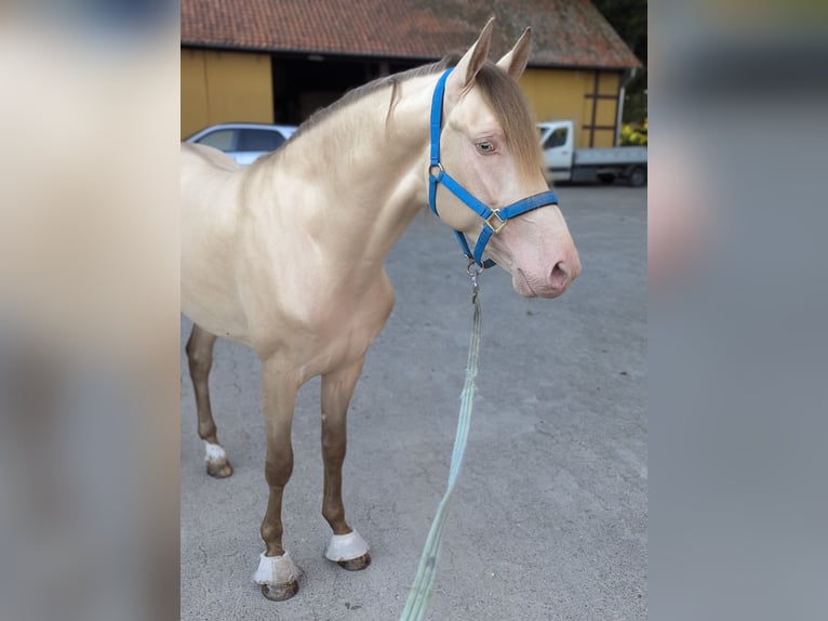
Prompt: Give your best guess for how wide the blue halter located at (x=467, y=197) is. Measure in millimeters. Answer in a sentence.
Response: The estimated width of the blue halter located at (x=467, y=197) is 288 mm.

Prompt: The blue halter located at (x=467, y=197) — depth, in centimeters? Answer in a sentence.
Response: The blue halter located at (x=467, y=197) has a depth from the camera of 194.4 cm.

